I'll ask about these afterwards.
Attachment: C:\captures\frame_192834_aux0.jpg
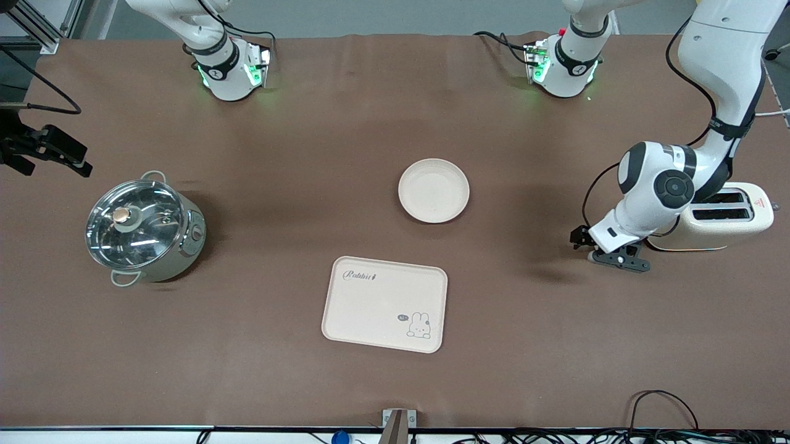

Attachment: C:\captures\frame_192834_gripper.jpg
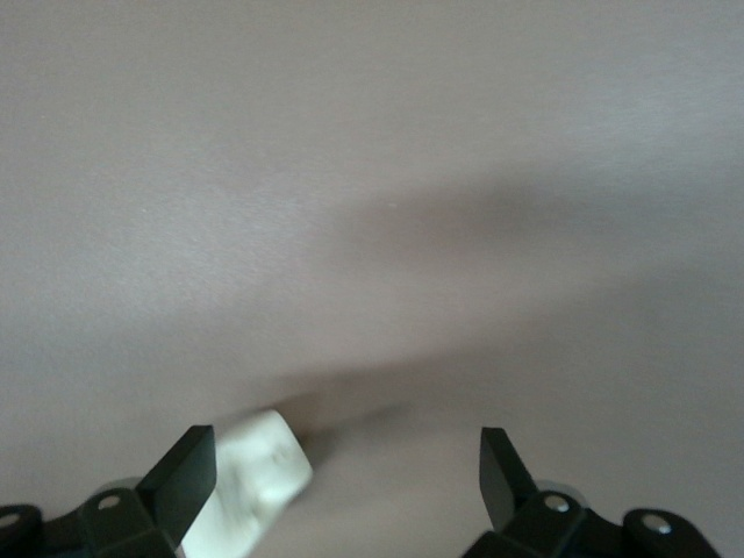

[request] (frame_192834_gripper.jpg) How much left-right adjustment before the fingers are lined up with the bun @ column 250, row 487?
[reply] Left: 3.8 centimetres.
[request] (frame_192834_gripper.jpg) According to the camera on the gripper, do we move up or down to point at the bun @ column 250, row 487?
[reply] Down.
